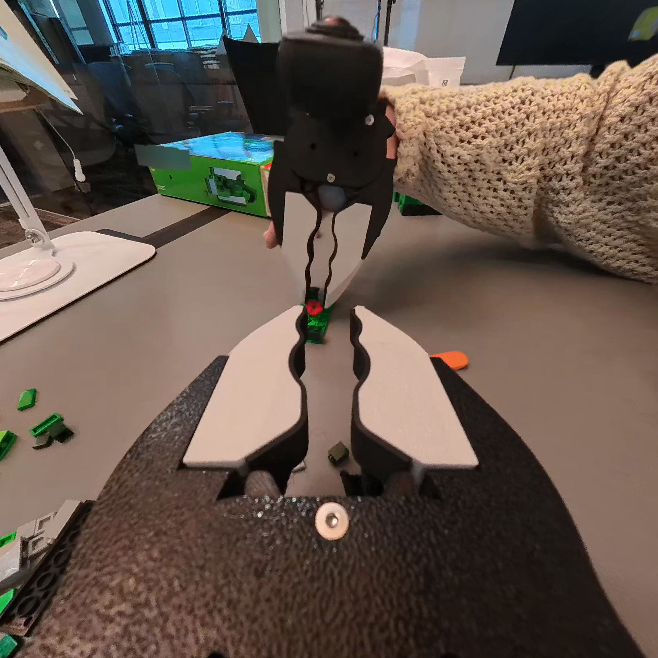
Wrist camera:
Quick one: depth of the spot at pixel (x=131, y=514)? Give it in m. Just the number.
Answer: 0.054
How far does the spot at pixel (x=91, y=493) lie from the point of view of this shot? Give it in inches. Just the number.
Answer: 6.1
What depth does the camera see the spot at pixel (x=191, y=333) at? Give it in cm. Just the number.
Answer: 25.0
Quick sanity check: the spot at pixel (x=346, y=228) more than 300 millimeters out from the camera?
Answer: nope
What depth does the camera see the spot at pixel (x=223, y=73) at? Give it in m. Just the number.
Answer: 3.107
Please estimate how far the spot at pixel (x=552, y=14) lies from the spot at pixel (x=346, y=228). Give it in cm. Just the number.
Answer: 282.4
